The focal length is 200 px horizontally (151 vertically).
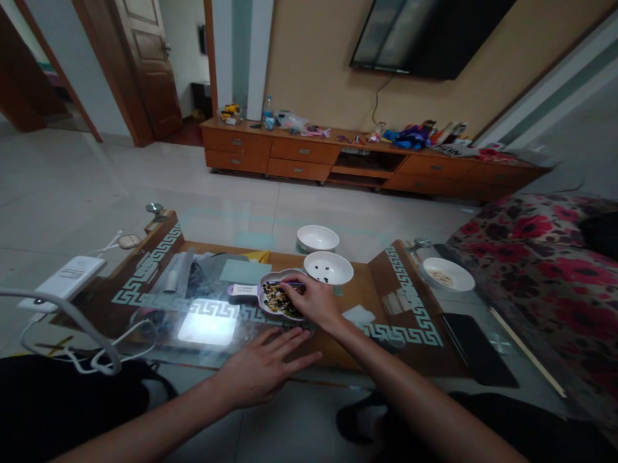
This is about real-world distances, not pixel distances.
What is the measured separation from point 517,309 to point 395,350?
0.790m

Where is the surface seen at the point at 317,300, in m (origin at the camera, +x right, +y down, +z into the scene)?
(0.013, 0.168, 0.373)

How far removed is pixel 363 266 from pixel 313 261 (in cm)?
61.0

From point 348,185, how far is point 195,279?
1667 millimetres

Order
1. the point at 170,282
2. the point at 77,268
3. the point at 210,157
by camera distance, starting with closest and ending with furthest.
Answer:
the point at 77,268 < the point at 170,282 < the point at 210,157

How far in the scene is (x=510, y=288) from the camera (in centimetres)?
110.3

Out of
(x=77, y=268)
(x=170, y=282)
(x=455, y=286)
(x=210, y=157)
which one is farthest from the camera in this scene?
(x=210, y=157)

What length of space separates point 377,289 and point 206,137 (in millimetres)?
1753

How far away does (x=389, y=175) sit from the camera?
196.3 centimetres

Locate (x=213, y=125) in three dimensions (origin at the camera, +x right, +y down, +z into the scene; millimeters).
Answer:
(-709, -1059, 1391)

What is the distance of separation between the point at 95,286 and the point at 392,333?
0.725 m

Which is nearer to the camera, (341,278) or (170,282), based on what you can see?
(341,278)

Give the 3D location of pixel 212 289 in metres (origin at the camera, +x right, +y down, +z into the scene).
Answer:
(-0.347, 0.279, 0.665)

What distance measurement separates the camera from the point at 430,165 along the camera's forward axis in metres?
1.826

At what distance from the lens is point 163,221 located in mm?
636

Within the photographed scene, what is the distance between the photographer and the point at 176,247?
32.58 inches

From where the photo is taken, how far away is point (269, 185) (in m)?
1.900

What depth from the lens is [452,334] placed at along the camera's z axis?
19.82 inches

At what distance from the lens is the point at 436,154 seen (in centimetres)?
174.7

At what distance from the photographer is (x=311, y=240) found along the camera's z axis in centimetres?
61.5

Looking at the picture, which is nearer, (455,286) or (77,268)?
(77,268)

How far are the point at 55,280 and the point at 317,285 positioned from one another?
1.746 ft

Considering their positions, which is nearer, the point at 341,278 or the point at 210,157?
the point at 341,278
